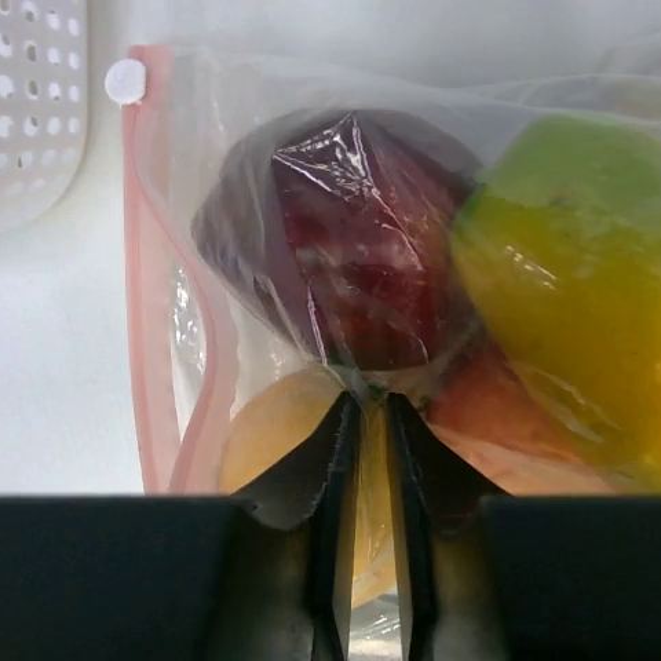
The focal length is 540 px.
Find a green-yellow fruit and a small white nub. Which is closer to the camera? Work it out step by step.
Green-yellow fruit: at (641, 281), depth: about 12.1 cm
Small white nub: at (127, 76), depth: about 20.1 cm
Comparison: 12.1 < 20.1
Closer: green-yellow fruit
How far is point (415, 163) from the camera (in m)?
0.14
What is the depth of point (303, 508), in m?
0.07
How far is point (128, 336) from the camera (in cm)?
23.4
